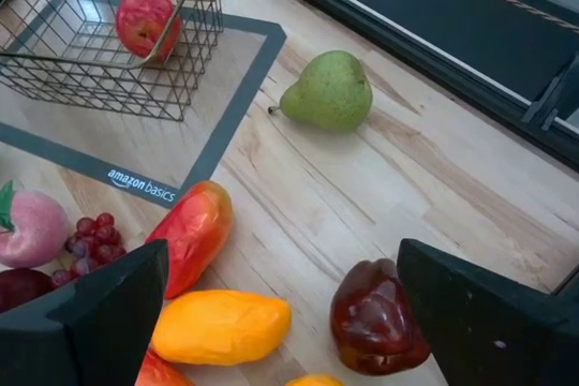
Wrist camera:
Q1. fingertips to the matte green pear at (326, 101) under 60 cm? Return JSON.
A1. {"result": true}

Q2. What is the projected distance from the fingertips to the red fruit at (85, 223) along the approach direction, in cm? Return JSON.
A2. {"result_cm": 21.8}

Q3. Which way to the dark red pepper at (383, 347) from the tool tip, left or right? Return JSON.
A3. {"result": "right"}

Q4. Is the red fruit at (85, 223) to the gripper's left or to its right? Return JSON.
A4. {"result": "left"}

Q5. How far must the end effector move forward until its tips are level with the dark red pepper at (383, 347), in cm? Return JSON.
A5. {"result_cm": 8.8}

